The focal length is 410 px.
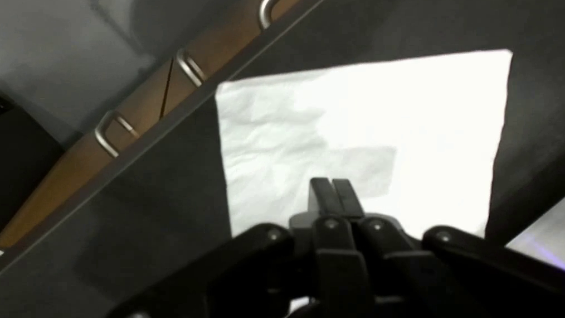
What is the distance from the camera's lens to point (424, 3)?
194 millimetres

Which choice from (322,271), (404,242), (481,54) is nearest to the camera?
(322,271)

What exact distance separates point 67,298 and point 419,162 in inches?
7.87

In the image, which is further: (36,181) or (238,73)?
(36,181)

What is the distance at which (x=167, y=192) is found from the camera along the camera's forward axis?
0.200 meters

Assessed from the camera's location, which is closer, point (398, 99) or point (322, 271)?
point (322, 271)

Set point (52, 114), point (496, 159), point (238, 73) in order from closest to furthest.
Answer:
point (238, 73) < point (496, 159) < point (52, 114)

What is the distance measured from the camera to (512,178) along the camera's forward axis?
24.1cm

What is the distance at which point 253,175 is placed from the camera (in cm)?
20.6

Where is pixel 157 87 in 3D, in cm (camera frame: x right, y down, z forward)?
(-20.0, -11.4, 64.6)

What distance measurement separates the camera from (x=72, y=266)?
0.663 ft

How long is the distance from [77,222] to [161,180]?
0.046 metres

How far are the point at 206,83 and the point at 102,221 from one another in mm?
87

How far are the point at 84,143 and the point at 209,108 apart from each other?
68.9 cm

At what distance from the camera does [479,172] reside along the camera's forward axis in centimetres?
23.3

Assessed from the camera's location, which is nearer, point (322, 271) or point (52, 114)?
point (322, 271)

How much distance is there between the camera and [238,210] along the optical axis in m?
0.211

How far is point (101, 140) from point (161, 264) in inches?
9.01

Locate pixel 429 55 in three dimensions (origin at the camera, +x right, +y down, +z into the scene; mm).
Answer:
(71, -50, 203)

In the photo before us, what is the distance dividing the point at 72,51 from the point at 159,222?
2.931 feet

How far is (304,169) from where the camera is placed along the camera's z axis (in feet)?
0.690

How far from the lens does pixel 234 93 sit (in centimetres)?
18.7

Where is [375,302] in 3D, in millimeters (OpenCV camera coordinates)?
(20, 31, 89)
